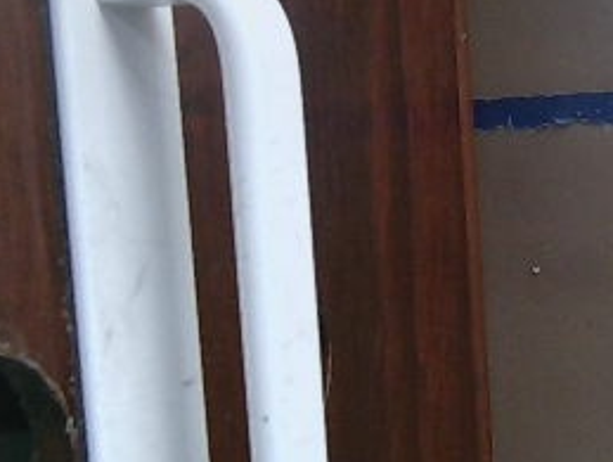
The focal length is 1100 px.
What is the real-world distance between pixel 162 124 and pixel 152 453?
5.7 cm

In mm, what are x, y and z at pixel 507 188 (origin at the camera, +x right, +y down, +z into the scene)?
(60, -13, 327)

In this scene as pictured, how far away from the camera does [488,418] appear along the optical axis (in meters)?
0.333

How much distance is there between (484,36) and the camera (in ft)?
1.073

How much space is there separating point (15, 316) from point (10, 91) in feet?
0.113

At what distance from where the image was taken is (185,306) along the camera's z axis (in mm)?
205

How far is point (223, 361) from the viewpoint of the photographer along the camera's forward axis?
0.222m

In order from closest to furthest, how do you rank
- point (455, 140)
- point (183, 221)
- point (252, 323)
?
point (252, 323) → point (183, 221) → point (455, 140)

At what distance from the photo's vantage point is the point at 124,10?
0.192 metres

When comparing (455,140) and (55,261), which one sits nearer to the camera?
(55,261)

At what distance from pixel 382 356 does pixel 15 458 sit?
11.4cm

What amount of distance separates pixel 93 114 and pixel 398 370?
126mm

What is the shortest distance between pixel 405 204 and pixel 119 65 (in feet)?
0.380

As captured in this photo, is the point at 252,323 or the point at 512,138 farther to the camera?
the point at 512,138

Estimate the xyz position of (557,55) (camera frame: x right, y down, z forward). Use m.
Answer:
(0.073, -0.051, 0.315)

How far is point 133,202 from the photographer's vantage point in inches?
7.63

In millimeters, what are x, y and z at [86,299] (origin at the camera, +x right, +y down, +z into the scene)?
(-35, 11, 187)

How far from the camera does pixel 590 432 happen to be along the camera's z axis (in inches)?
12.54

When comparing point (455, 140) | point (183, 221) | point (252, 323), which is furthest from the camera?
point (455, 140)

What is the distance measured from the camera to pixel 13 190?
0.585 ft

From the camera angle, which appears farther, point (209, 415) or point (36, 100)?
point (209, 415)

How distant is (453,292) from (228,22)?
0.505 ft

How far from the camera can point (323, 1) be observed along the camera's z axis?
0.257m
